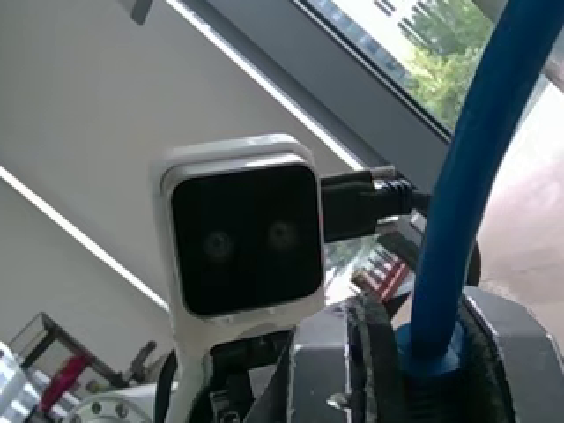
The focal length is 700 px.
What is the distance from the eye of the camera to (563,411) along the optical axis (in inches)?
2.58

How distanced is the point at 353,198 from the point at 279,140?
0.102 ft

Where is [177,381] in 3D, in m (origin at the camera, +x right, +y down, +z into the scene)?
(-0.030, 0.050, 0.206)

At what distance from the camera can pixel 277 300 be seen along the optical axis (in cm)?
19.6

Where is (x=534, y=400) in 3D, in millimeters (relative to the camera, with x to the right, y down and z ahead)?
(25, 19, 66)

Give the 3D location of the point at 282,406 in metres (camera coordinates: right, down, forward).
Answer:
(0.000, 0.020, 0.070)

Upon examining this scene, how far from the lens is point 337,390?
6.9 cm

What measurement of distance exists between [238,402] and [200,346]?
21mm

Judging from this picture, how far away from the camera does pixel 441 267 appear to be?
2.91 inches

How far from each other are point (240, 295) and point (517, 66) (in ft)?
0.447

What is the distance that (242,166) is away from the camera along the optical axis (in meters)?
0.187

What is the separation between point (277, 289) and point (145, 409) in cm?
12.0

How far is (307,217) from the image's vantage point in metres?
0.195

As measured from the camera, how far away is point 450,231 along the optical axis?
71 mm

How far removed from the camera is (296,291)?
197mm

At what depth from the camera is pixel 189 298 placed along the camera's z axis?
0.617 feet
